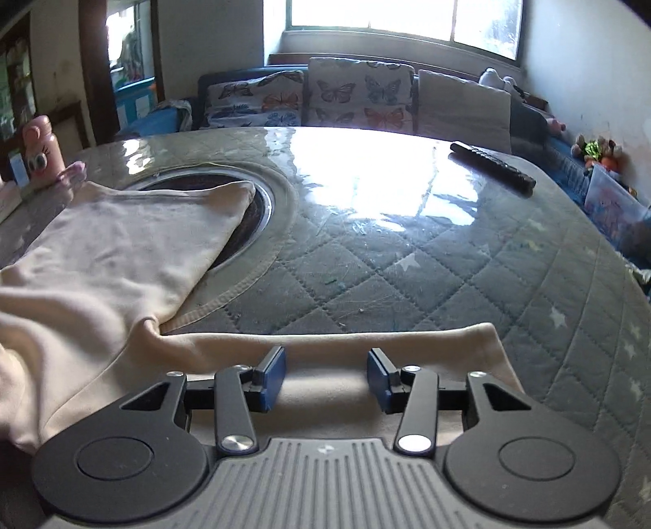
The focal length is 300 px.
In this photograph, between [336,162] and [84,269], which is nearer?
[84,269]

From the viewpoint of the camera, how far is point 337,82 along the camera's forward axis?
1.446 meters

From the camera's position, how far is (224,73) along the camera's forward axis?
1522 millimetres

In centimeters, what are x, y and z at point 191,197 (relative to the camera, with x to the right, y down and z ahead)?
(-15.6, -9.8, 31.8)

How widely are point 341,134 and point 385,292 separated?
39.0 cm

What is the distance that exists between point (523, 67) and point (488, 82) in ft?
3.268

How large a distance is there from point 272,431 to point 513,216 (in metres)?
0.355

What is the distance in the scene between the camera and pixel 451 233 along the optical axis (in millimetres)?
279

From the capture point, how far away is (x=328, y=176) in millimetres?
359

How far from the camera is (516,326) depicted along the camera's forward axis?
0.196m

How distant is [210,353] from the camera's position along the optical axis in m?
0.147

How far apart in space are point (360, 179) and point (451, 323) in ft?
0.743

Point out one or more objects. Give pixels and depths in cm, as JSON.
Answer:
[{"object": "black remote", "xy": [492, 169], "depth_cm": 41.9}, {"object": "quilted cover", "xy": [448, 265], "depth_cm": 24.5}]

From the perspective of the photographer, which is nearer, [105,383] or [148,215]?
[105,383]

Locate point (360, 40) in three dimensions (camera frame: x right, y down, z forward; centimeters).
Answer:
(27.7, -194.2, 185.3)

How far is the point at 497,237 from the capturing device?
0.921 ft

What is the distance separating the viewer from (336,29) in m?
1.868

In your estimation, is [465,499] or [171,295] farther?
[171,295]
